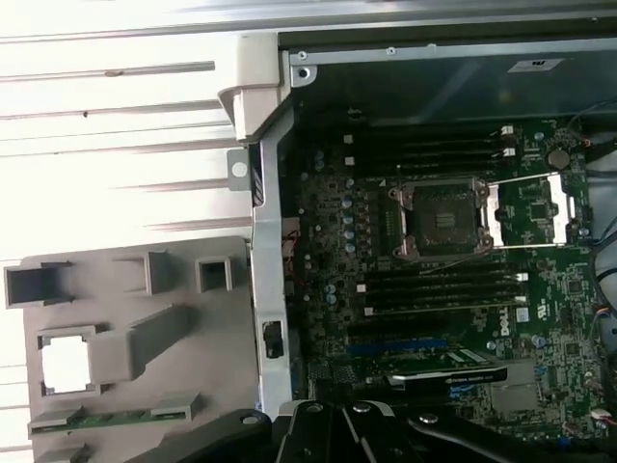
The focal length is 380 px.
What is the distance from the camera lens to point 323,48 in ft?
0.69

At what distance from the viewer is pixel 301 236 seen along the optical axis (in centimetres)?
35.7

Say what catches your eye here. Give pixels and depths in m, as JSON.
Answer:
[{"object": "cpu", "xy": [67, 365], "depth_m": 0.344}]

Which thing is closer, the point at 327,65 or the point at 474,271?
the point at 327,65

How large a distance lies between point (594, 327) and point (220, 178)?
0.39 meters

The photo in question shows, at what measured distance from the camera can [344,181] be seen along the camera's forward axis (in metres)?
0.36

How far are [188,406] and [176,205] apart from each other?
18.7cm

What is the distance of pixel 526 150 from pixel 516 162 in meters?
0.02

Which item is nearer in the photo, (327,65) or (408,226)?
(327,65)

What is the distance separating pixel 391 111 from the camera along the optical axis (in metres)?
0.33

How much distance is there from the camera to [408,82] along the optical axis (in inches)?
10.33

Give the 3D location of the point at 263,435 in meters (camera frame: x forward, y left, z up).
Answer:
(0.102, 0.012, -0.054)

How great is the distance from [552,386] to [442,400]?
0.11 metres

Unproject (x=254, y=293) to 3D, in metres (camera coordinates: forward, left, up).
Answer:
(0.204, 0.029, -0.031)

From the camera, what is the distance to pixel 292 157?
0.36 meters

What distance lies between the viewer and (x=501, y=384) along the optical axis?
0.35 metres

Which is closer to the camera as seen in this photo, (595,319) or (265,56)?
(265,56)

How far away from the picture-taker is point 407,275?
1.170 ft
